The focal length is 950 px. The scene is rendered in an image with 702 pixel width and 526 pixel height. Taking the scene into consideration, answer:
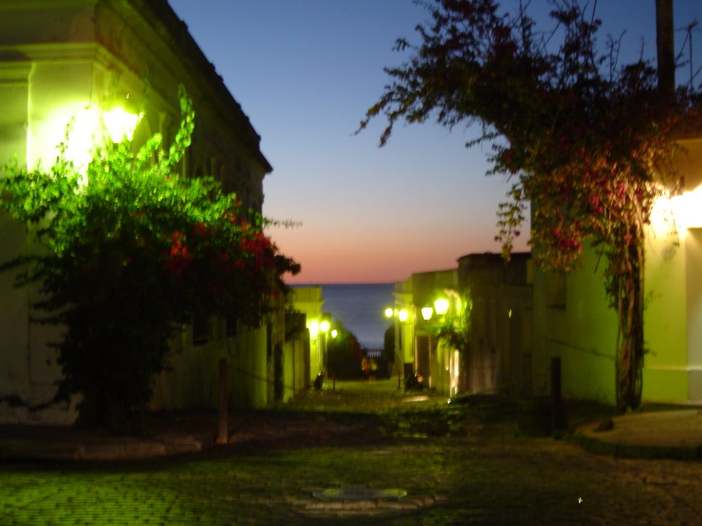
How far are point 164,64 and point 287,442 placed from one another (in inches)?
291

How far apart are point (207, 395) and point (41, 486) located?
1083 cm

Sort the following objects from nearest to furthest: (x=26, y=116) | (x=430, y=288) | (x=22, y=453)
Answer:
1. (x=22, y=453)
2. (x=26, y=116)
3. (x=430, y=288)

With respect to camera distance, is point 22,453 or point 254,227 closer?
point 22,453

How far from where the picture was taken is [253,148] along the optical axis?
2727 centimetres

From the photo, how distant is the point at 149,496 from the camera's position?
815cm

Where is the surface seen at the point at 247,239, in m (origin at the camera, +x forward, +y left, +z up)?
(12.83, 1.39, 0.32)

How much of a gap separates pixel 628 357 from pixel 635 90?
3.78 metres

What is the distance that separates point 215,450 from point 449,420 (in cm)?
539

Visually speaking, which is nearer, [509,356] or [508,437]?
[508,437]

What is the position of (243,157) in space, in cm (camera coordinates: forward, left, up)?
(2622, 297, 291)

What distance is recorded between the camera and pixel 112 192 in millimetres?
11430

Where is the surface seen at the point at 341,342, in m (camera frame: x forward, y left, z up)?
(56.34, 0.59, -4.67)

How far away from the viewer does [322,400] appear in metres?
31.3

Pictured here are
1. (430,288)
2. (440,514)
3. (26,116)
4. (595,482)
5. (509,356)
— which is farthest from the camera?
(430,288)

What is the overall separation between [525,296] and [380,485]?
45.8 feet

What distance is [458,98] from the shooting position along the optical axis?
42.9 feet

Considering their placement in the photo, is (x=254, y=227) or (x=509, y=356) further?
(x=509, y=356)

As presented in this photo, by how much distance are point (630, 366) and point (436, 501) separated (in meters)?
6.62

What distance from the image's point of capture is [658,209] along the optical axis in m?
13.8

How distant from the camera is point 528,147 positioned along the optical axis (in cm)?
1303

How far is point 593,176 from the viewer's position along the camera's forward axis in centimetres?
1299

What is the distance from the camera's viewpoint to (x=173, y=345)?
1662cm
